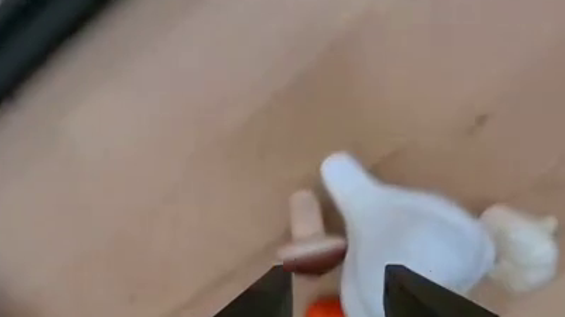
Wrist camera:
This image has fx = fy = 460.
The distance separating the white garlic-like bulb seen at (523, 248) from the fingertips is 9.8 centimeters.
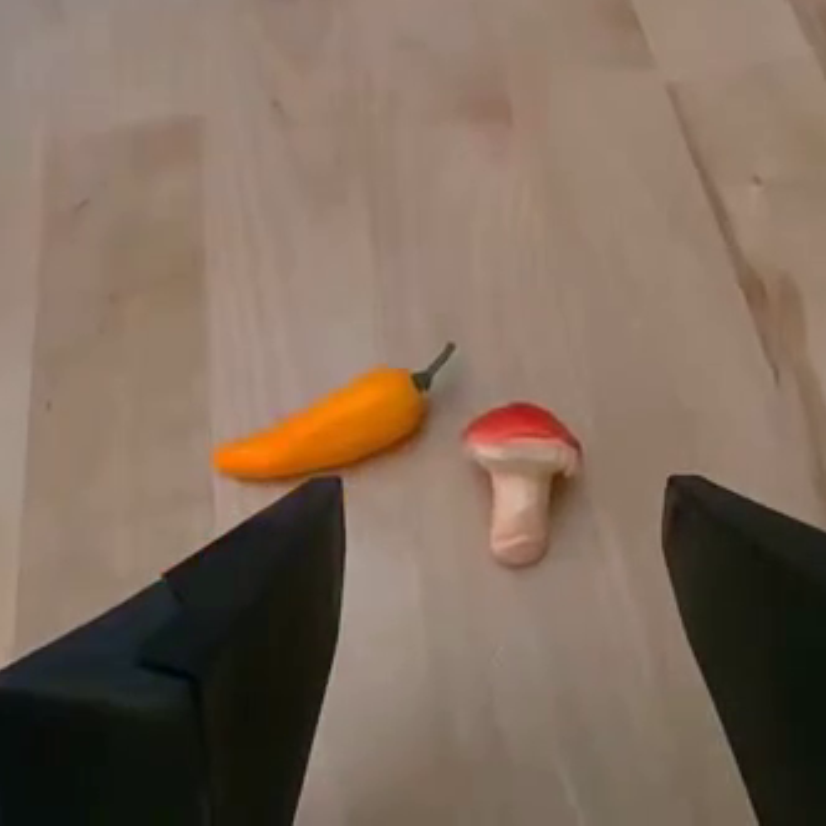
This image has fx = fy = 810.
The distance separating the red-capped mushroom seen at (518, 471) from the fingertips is 6.6 centimeters.
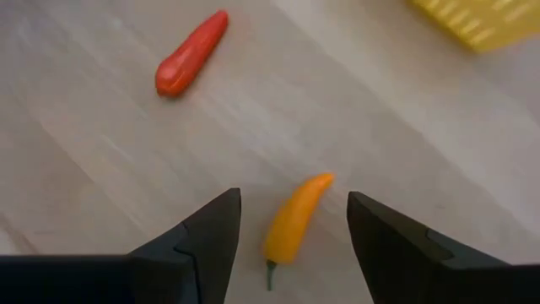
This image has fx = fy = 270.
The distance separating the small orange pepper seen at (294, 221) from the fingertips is 2.6 centimeters.
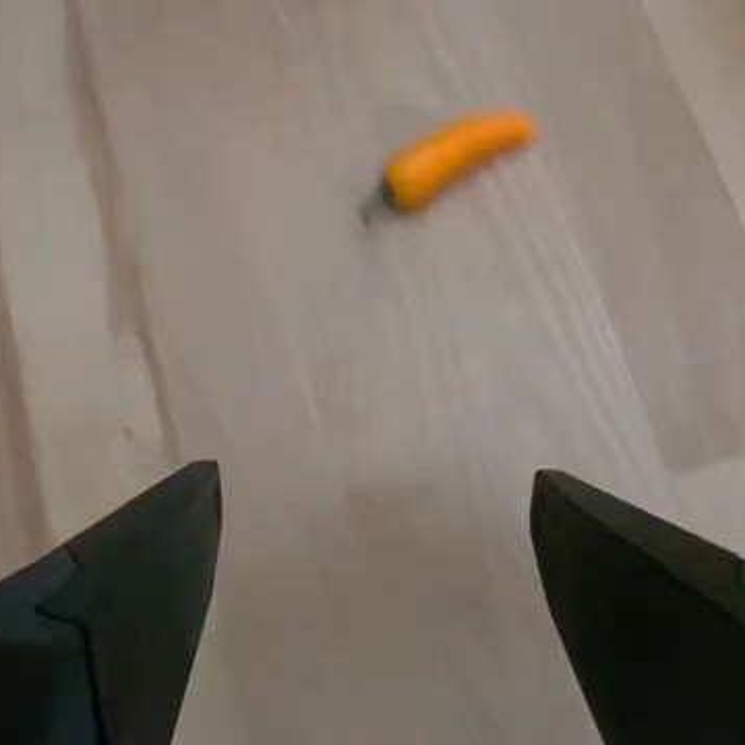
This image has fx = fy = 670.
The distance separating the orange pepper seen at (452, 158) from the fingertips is 13.4 centimeters.
